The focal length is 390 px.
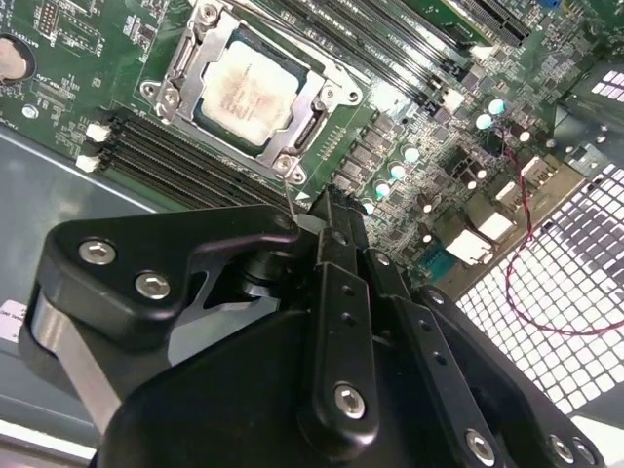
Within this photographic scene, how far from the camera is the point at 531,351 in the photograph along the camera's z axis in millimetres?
177

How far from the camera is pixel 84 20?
18.8 centimetres

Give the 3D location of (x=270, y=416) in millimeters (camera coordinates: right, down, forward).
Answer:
(-6, 29, 61)

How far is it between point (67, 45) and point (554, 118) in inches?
10.26

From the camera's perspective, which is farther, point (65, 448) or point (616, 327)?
point (616, 327)

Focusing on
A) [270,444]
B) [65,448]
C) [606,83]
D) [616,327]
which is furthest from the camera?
[606,83]

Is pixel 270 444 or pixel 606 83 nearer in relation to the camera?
pixel 270 444

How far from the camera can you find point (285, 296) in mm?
112

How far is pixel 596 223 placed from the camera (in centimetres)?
17.8

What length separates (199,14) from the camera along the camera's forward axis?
0.595 feet

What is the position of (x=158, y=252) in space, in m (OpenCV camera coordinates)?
(-0.030, 0.004, 0.078)

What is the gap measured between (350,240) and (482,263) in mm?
139

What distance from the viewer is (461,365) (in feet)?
0.327

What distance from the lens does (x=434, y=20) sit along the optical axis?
0.182 meters

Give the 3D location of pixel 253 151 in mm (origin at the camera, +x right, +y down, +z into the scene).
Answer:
(-32, -46, 219)

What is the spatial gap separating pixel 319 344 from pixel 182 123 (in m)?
0.178

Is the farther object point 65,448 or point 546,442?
point 65,448

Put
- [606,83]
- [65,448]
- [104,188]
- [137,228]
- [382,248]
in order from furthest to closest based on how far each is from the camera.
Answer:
[382,248]
[104,188]
[606,83]
[65,448]
[137,228]

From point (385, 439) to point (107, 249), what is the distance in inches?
2.39

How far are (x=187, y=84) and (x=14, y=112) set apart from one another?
4.06 inches

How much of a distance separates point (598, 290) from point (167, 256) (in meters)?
0.175

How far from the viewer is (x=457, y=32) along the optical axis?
17.8 cm

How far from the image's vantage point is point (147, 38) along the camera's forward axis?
7.57 inches
